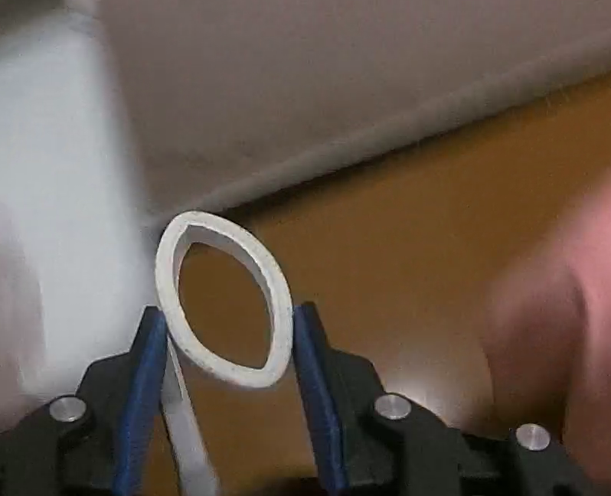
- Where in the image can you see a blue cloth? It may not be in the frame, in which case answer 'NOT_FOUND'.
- NOT_FOUND
- Find a brown wooden floor. Give the pixel, then the depth in cm. It may not be in the frame, in which case answer 'NOT_FOUND'.
- (389, 242), 99.7cm
